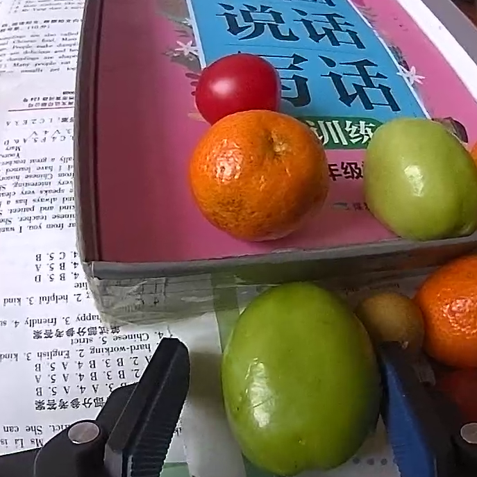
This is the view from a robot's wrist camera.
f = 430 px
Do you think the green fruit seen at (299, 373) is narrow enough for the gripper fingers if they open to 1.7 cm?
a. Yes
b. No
b
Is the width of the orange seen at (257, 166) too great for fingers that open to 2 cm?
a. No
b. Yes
b
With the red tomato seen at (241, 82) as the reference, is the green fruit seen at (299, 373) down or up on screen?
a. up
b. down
b
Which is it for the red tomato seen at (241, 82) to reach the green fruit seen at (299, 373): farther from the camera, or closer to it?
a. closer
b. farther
a
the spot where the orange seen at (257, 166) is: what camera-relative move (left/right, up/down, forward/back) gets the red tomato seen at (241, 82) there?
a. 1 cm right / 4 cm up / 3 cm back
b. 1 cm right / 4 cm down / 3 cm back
b
